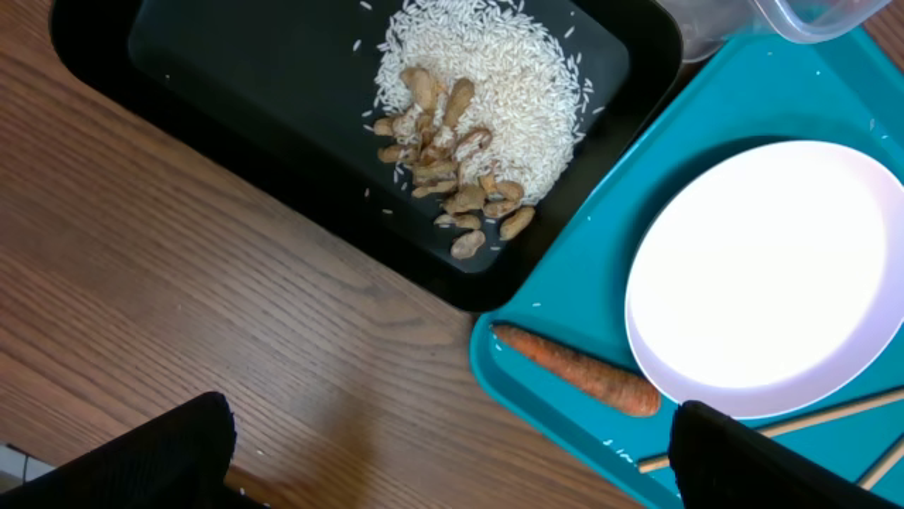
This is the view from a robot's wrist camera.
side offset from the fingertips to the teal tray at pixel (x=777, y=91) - Right by 19.4 cm
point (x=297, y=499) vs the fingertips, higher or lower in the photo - Lower
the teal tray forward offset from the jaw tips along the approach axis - 21.7 cm
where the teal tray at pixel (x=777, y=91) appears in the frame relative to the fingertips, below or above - Above
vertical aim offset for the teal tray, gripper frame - Up by 4.1 cm
